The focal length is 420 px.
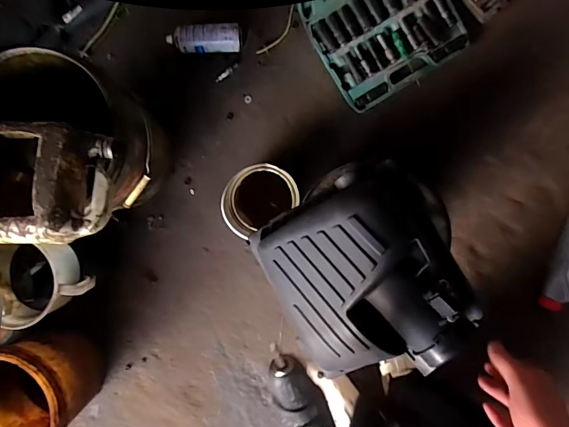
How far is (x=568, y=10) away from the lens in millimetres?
1024

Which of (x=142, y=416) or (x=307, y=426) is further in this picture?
(x=142, y=416)

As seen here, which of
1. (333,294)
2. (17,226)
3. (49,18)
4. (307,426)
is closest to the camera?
(307,426)

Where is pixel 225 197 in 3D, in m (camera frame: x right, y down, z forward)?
(-0.131, -0.034, 0.933)

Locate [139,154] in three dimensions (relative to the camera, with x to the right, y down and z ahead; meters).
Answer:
(-0.294, -0.118, 0.850)

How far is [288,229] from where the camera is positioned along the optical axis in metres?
0.571

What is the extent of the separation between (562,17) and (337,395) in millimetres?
1036

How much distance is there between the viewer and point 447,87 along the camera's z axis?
1.025 meters

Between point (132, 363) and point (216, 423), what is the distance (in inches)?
10.82

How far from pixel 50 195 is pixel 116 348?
25.26 inches

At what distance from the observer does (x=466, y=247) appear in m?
1.070

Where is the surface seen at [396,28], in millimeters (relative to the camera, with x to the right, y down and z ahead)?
(267, -442, 1029)

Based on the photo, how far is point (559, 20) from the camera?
1.022 m

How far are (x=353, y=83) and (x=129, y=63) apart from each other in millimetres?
562

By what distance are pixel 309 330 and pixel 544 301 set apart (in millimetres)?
715

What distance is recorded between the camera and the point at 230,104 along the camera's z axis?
108.5 centimetres

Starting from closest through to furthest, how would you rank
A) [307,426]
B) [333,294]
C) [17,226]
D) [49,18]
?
[307,426] → [333,294] → [17,226] → [49,18]

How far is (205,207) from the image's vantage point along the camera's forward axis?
1.102 meters

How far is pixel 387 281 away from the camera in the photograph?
502 mm

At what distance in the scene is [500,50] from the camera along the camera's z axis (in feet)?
3.360

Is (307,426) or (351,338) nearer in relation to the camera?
(307,426)

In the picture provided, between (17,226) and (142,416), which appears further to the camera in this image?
(142,416)

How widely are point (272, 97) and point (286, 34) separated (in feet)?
0.500
